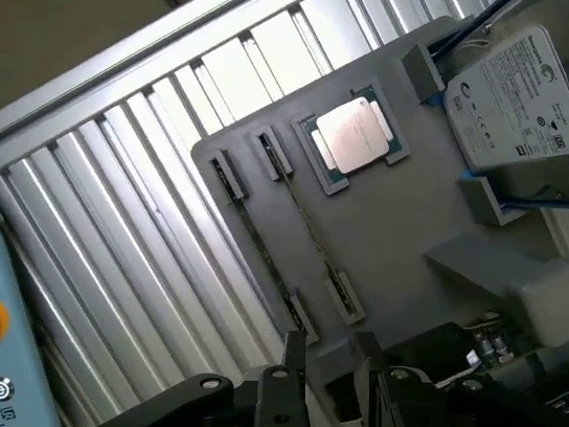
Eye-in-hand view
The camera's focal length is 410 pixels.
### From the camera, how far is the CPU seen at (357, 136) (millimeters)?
Close to 276 mm.

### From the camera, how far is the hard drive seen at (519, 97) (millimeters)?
Roughly 199 mm from the viewpoint.

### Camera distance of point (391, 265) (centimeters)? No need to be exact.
About 30 cm from the camera.

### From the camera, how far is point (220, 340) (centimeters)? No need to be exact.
31 cm or so.

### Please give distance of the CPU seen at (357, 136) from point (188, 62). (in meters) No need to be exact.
0.13 m or so.

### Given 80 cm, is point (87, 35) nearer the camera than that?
No

